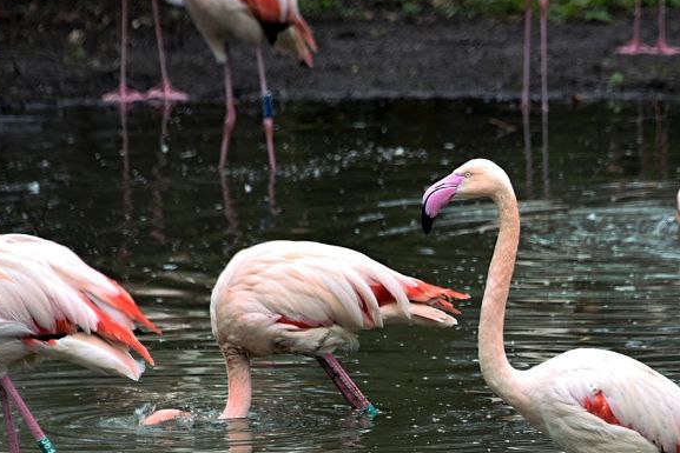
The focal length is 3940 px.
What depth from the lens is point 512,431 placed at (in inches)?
431

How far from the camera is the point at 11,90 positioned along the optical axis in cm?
2403

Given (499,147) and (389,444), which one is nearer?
(389,444)

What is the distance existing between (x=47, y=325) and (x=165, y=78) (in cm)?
1267

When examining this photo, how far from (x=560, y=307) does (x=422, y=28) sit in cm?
1313

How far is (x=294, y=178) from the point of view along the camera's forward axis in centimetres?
1897

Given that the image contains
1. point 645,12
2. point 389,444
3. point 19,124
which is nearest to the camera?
point 389,444

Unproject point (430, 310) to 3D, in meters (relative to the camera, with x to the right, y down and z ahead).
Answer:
(0.28, 0.25, 11.96)

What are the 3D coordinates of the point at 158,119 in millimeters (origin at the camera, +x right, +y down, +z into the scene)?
(-1041, -615, 22647)

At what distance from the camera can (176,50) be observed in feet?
85.4

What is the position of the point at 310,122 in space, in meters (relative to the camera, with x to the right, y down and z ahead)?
(-0.17, -0.59, 22.31)

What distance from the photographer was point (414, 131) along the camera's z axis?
21314 mm

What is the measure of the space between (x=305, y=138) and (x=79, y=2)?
6.26m

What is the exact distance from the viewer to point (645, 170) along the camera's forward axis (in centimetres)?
1875

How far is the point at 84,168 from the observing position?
19.6 m

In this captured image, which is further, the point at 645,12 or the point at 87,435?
the point at 645,12

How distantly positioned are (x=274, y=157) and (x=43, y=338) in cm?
933

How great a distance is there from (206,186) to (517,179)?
1480 mm

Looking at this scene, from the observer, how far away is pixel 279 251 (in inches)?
466

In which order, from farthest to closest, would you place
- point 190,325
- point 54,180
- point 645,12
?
point 645,12, point 54,180, point 190,325

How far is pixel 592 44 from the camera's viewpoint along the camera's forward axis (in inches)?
1002

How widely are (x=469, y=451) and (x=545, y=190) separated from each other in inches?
297
